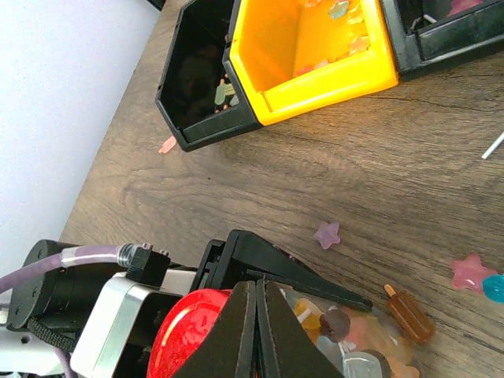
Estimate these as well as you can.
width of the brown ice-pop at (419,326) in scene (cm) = 1.5
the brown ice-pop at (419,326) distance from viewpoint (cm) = 17.4
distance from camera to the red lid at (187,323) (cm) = 11.4
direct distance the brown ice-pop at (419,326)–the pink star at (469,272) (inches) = 1.6
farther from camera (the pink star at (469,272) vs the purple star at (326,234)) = purple star
